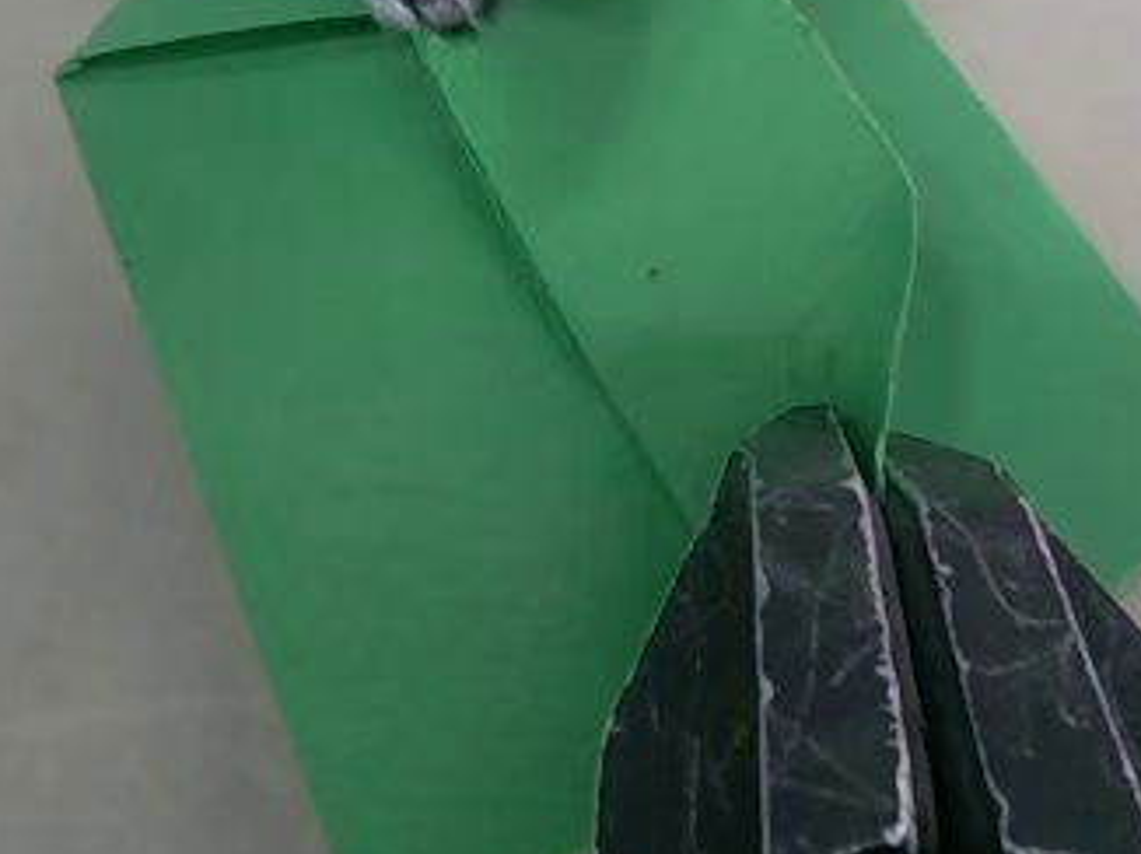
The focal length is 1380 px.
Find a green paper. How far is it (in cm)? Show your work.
Pixel: (470, 295)
Opposite edges: (194, 464), (956, 77)
Span in the image = √((956 - 194)² + (464 - 77)²) = 855 px
True span ≈ 6.9 cm
Depth = focal length × true span / span in the image = 1380 × 6.9 / 855 = 11.1 cm
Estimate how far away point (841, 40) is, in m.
0.121
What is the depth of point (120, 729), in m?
0.094
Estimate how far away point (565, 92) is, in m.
0.116
